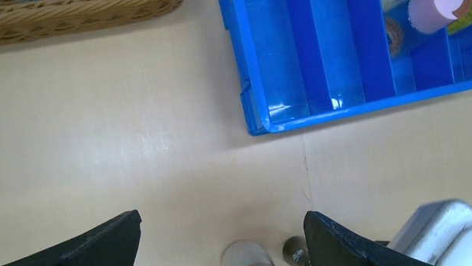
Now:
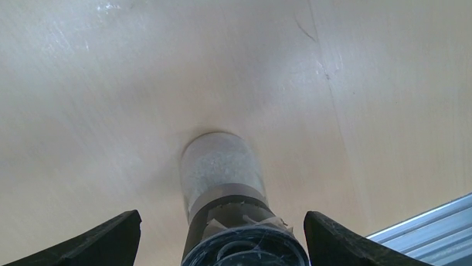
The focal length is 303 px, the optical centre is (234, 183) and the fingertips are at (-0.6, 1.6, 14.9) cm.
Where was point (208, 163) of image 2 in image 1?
[244, 254]
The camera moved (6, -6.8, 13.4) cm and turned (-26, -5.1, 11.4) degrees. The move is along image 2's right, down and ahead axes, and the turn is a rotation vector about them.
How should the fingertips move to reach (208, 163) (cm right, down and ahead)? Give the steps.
Same point in image 1: (244, 254)
Lens distortion: small
Corrected for the turn = (244, 254) rotated by (26, 5.1, -11.4) degrees = (272, 109)
Disparity in x = 272 − 208 = 64 px
Pixels from centre = 272 − 234 = 38 px
Depth = (focal length × move right − pixels from centre × move ahead) ÷ disparity = (303 × 6 − 38 × 13.4) ÷ 64 = (1818 − 509.2) ÷ 64 = 1308.8 ÷ 64 = 20.4 cm
Right of the camera = (x − centre x) × depth ÷ focal length = (208 − 234) × 20.4 ÷ 303 = -1.8 cm
Down from the camera = (y − centre y) × depth ÷ focal length = (163 − 183) × 20.4 ÷ 303 = -1.3 cm
From the fingertips = (right, down, depth) − fingertips = (-1.8, -1.3, 20.4) − (-0.6, 1.6, 14.9) = (-1.2, -2.9, 5.5) cm
Would closing now pinch that exact spot? no
